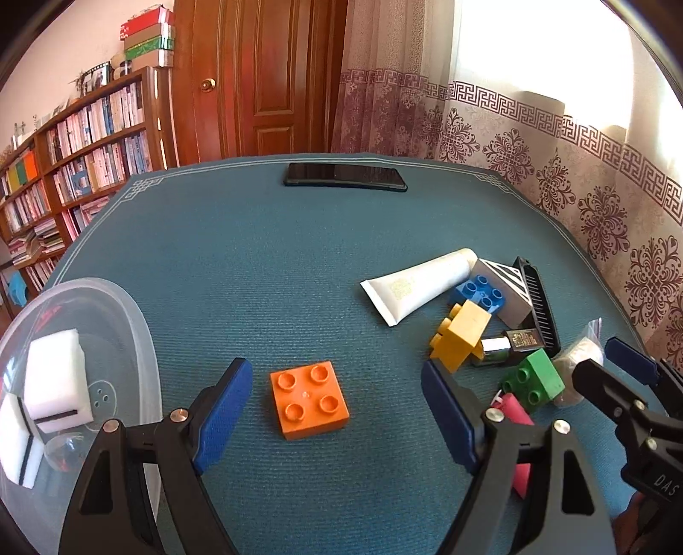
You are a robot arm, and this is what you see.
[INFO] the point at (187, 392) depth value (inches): 4.9
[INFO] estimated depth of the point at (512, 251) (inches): 9.8
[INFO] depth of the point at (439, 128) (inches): 25.0
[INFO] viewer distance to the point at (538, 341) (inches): 5.6
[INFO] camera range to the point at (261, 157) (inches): 15.9
